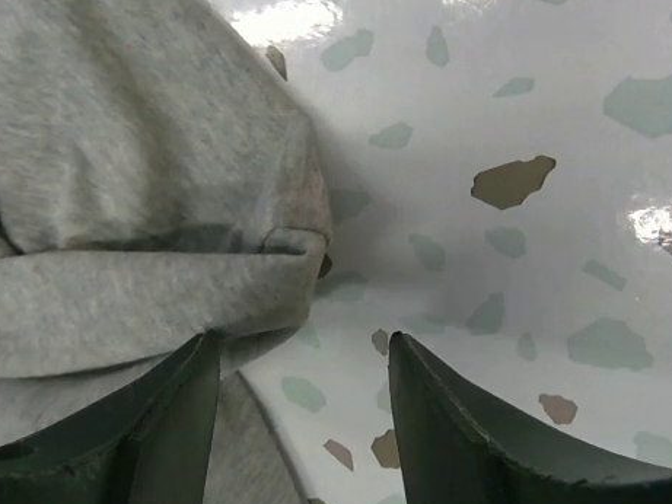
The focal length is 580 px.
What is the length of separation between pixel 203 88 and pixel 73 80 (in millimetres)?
34

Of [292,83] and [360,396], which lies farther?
[360,396]

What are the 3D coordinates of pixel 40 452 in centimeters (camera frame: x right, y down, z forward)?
(-3.6, 2.5, 6.7)

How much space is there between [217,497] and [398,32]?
15.0 cm

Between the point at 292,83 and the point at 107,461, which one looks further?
the point at 292,83

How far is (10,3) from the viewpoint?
0.472ft

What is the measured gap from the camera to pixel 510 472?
0.209 feet

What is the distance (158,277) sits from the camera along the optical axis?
0.154 meters

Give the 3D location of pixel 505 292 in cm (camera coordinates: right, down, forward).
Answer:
(4.4, 1.0, 15.0)

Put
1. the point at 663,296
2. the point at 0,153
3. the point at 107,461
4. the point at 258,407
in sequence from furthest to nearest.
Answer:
1. the point at 258,407
2. the point at 0,153
3. the point at 663,296
4. the point at 107,461

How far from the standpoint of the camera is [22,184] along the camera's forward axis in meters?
0.160

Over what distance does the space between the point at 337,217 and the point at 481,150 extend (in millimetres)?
42

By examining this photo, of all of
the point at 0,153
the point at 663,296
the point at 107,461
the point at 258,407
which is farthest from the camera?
the point at 258,407

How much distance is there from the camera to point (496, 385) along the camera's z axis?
16.2 cm

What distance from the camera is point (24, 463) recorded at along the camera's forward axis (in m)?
0.059

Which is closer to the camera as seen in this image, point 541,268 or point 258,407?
point 541,268

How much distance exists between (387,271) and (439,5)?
6.7 cm

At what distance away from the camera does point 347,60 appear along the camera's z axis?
0.461ft

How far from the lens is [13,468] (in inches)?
2.23

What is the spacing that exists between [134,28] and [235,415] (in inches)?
4.58

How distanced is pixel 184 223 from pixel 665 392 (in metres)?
0.136

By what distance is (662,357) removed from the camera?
144 millimetres

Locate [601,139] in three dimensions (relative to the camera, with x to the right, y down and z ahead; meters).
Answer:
(0.058, -0.025, 0.130)
